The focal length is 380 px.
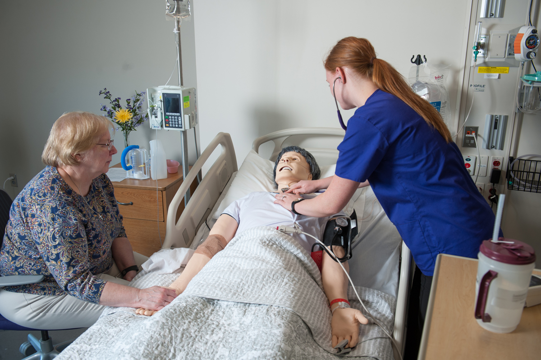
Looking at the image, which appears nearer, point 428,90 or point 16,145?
point 428,90

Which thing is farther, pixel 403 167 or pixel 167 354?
pixel 403 167

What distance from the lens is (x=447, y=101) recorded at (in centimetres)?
231

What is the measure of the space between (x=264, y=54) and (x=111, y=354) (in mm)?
2078

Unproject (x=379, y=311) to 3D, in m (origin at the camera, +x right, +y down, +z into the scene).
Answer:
(0.44, 0.53, 1.52)

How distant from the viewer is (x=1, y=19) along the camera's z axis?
309 cm

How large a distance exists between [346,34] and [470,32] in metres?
0.72

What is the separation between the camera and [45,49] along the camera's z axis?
3.08 metres

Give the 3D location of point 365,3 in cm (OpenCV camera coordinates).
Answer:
(59, -109, 235)

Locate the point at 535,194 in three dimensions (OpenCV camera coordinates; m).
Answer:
(1.65, 0.09, 2.36)

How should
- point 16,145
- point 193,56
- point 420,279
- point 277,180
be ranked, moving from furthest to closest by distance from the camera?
point 16,145 → point 193,56 → point 277,180 → point 420,279

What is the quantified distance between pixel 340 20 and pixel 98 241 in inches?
75.2

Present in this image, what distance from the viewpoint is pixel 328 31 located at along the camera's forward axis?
8.02 feet

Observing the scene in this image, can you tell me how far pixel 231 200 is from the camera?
2.23m

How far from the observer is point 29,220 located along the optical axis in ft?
4.74

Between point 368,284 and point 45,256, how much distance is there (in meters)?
1.36

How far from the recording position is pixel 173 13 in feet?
7.11

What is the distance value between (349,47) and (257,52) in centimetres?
134

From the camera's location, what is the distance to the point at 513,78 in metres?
2.24

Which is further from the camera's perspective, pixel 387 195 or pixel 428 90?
pixel 428 90

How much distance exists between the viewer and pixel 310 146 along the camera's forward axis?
269 cm

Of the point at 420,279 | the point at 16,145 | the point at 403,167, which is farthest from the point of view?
the point at 16,145

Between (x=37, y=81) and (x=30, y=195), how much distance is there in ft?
7.30
